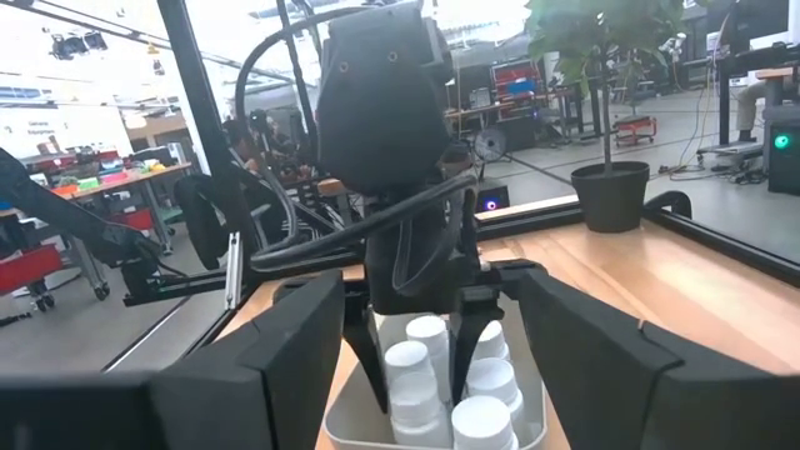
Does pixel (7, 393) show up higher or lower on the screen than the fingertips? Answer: Lower
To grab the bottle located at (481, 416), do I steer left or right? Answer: Right
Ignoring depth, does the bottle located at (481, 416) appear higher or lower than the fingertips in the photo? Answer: Lower
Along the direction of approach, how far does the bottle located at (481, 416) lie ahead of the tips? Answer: ~9.6 cm
